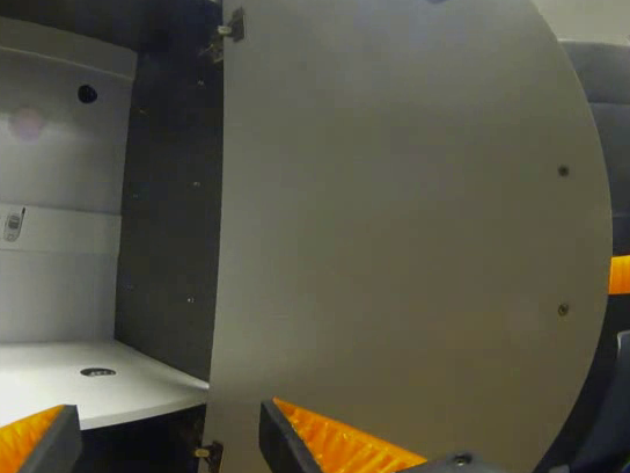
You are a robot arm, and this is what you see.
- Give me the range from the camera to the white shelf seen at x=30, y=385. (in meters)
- 0.282 m
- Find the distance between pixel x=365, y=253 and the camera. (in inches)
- 12.1 in
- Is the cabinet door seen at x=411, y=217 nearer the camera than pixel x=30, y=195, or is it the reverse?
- the cabinet door seen at x=411, y=217
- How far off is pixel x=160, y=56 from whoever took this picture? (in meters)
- 0.518 m
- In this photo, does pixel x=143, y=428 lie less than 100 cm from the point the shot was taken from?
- yes
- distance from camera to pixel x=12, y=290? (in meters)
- 0.401 m
